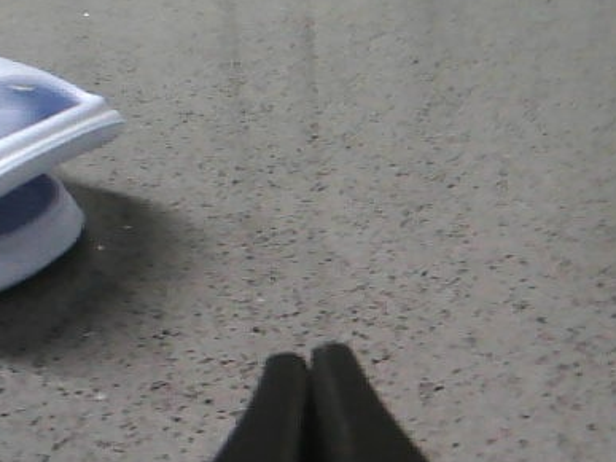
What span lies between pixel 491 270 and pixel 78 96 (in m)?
0.17

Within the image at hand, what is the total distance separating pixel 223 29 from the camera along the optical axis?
1.716ft

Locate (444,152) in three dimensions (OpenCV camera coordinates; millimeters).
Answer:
(64, -37, 365)

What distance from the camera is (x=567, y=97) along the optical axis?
0.40 meters

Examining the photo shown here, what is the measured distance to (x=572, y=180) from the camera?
337 mm

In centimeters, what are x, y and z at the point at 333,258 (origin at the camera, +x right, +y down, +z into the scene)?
(1.0, 1.1, 30.6)

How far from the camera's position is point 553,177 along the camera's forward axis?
33.9cm

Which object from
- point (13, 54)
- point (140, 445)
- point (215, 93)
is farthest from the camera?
point (13, 54)

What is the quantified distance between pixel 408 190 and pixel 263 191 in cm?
6.5

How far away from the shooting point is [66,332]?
285 millimetres

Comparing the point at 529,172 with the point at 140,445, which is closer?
the point at 140,445

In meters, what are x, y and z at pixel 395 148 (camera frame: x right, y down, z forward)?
(0.042, -0.039, 0.372)

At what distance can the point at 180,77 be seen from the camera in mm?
463

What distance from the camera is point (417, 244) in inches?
12.18

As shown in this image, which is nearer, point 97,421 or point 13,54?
point 97,421

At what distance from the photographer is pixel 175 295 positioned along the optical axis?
0.30 meters

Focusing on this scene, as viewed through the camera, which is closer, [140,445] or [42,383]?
[140,445]

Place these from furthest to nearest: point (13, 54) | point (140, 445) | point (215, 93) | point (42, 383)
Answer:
point (13, 54) > point (215, 93) > point (42, 383) > point (140, 445)

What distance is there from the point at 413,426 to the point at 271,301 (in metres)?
0.08

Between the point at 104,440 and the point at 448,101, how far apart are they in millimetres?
251

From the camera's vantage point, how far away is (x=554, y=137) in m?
0.37

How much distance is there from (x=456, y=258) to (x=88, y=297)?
141mm

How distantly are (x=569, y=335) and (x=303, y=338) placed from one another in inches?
3.50
